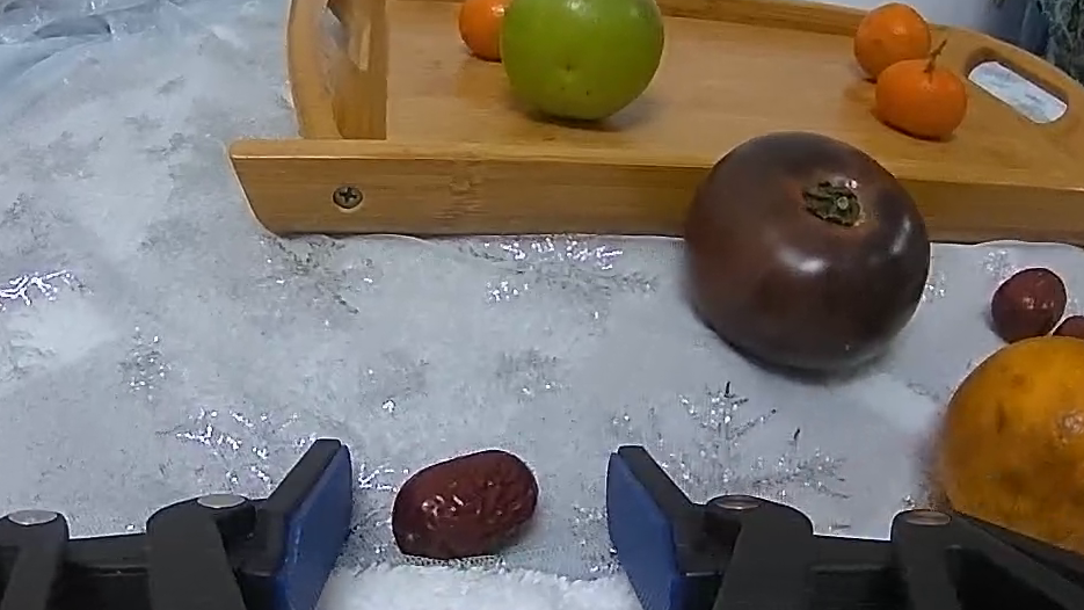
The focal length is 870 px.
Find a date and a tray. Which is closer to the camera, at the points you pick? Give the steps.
Date: pixel (464, 518), depth ~ 15.0 cm
Tray: pixel (489, 190), depth ~ 23.9 cm
Comparison: 15.0 < 23.9
Closer to the camera: date
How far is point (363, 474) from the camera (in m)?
0.170
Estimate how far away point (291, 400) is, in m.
0.187
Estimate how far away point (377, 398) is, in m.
0.191
